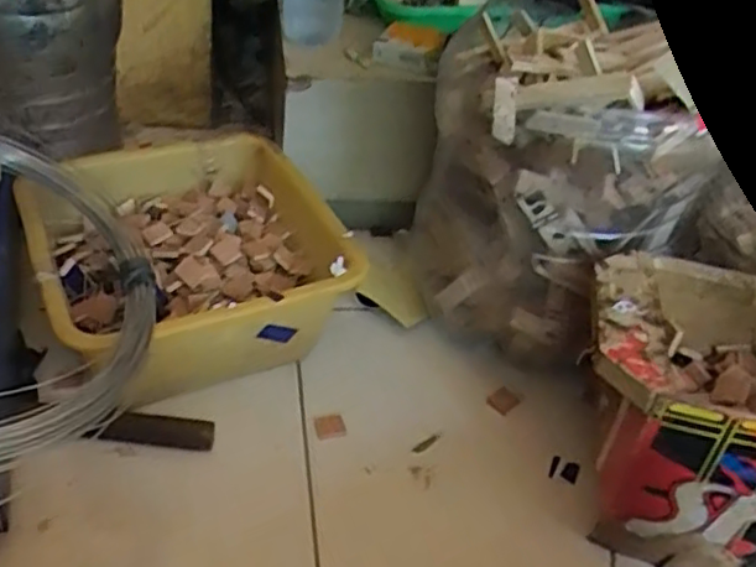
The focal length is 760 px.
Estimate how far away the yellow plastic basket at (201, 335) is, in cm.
72.3
